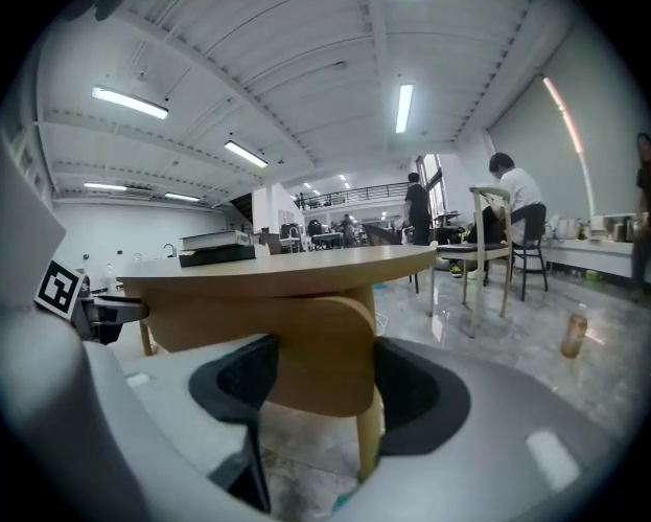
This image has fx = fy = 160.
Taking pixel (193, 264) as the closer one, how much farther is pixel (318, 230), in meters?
4.99 m
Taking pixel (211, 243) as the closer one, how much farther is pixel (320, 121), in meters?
2.13 m
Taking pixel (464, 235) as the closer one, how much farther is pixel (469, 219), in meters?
1.50 m
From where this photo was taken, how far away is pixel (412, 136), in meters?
2.91 m
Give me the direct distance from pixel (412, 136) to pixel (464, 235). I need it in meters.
3.03 m
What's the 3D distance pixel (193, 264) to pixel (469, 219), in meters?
4.90 m
